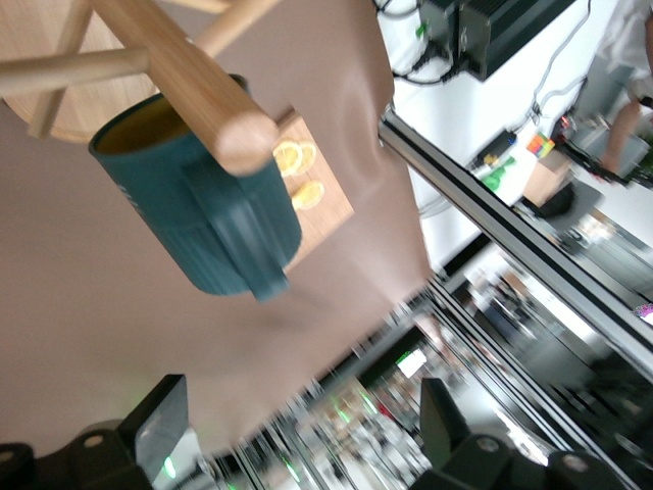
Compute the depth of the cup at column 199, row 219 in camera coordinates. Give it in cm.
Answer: approx. 15.6 cm
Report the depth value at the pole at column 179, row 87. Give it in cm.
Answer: approx. 14.3 cm
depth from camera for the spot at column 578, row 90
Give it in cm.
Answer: approx. 126.4 cm
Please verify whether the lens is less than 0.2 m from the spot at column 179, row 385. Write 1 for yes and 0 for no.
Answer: 1
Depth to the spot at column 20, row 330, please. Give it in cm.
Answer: approx. 51.7 cm
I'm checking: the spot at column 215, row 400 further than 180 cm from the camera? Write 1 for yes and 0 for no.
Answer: 0
